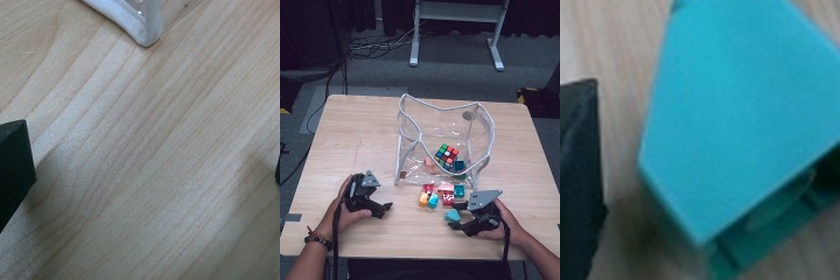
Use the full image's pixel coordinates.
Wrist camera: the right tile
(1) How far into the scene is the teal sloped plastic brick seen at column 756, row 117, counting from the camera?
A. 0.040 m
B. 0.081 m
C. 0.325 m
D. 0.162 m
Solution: B
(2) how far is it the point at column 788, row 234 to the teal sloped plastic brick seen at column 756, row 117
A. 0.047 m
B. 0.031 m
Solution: B
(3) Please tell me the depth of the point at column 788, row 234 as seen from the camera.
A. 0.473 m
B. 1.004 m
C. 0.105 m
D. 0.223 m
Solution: C
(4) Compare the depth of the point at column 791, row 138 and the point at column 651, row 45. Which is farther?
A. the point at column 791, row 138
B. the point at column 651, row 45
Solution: B
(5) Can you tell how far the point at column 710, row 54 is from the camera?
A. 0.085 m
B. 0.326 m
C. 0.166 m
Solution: A
